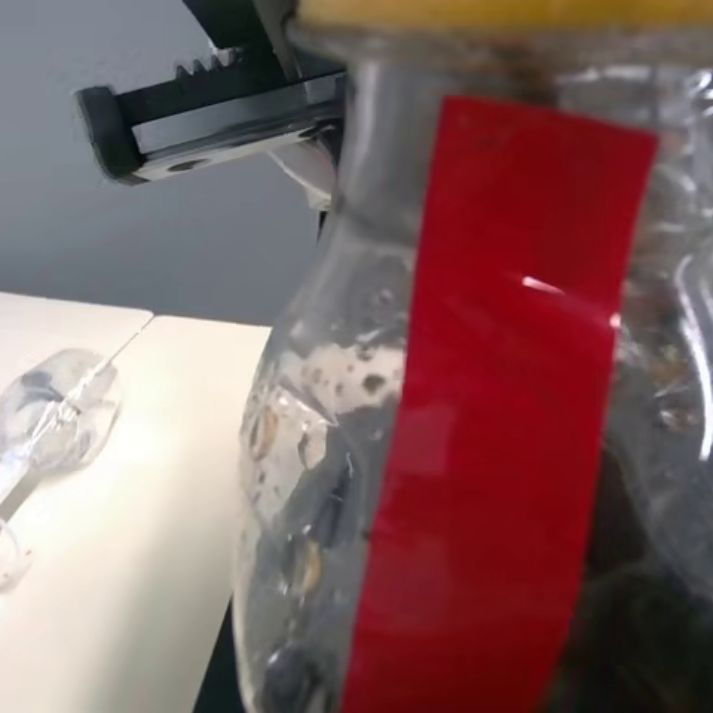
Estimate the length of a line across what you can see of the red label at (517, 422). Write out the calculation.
Physical size ~ 2.3 cm
Opposite edges: (401, 402), (600, 437)
Size in pixels = sqrt((600 - 401)**2 + (437 - 402)**2) = 202 px
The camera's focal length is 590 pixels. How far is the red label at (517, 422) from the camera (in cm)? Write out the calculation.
Distance from the camera = focal length * physical size / size in pixels = 590 * 2.3 / 202 = 6.7 cm
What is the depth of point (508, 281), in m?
0.067
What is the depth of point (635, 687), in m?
0.069
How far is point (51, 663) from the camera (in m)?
0.282
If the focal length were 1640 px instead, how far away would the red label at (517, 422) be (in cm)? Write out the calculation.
Distance from the camera = focal length * physical size / size in pixels = 1640 * 2.3 / 202 = 18.7 cm
